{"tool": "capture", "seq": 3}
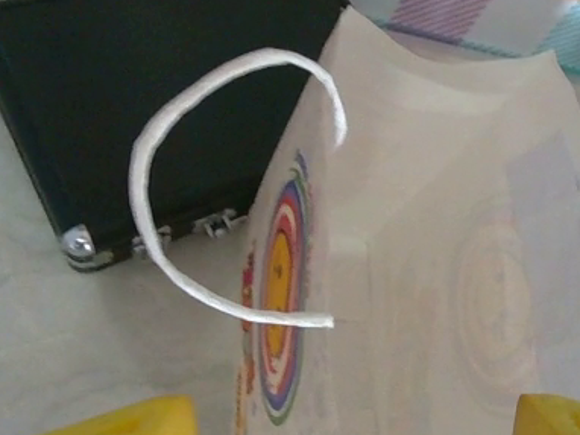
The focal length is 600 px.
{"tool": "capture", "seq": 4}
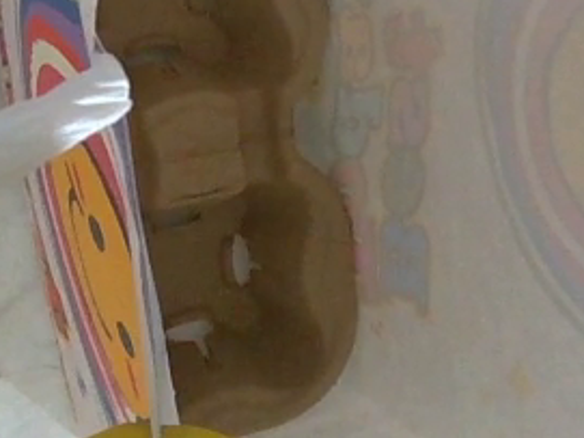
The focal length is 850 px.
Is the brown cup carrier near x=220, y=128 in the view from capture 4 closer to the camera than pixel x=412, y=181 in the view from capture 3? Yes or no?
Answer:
Yes.
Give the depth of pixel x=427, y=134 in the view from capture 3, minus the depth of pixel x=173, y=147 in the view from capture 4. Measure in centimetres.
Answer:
6.0
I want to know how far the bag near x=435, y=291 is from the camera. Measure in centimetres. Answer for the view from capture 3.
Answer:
37.7
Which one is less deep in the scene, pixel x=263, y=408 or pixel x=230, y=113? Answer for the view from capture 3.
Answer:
pixel x=263, y=408
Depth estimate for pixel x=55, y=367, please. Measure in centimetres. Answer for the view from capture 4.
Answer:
33.3
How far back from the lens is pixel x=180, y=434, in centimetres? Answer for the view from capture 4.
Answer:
8.8
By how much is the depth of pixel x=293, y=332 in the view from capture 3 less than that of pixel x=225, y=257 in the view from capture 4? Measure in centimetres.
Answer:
5.9
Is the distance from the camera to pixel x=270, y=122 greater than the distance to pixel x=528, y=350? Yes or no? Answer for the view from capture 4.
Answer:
Yes.
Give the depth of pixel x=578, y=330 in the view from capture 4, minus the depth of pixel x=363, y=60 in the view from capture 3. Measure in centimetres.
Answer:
-5.7
